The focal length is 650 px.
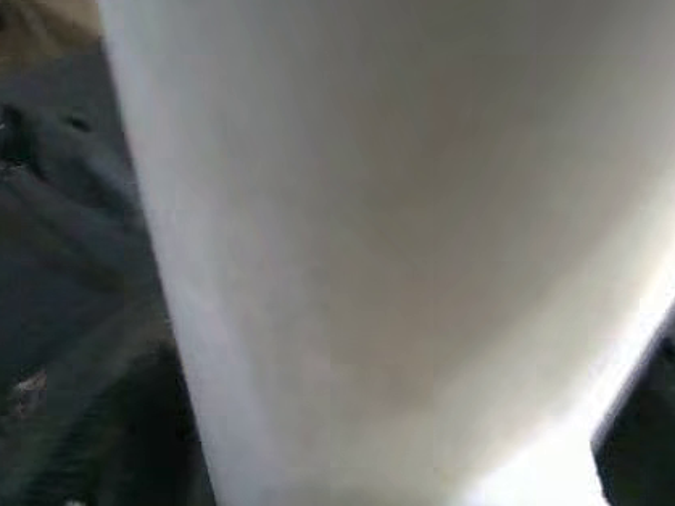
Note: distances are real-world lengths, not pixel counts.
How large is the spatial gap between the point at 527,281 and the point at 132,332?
4.5 centimetres

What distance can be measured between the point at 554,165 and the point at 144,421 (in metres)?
0.05

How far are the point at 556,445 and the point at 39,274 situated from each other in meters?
0.24

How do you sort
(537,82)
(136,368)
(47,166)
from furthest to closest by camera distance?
1. (47,166)
2. (136,368)
3. (537,82)

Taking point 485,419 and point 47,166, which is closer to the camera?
point 485,419

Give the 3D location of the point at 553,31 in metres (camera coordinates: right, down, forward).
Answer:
(0.013, -0.013, 0.038)

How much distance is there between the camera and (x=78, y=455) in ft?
0.20

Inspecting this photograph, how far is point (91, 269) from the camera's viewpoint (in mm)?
263

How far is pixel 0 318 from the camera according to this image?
245mm

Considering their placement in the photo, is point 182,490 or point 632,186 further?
point 182,490

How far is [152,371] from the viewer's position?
7.1 centimetres

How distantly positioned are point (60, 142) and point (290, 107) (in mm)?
166

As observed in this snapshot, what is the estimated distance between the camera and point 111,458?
64 millimetres

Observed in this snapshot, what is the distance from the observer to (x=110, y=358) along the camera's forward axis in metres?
0.07

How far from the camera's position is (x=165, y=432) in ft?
0.23

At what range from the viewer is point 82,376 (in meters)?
0.07

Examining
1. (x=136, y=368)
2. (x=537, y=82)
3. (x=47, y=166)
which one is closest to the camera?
(x=537, y=82)

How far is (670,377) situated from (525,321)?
2.7 cm

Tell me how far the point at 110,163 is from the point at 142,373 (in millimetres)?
127

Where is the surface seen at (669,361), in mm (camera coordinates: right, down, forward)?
(35, 11, 70)

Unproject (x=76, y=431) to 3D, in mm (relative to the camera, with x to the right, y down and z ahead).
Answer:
(-25, 17, 62)

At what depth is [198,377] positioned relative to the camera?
0.208ft

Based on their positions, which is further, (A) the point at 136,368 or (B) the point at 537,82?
(A) the point at 136,368
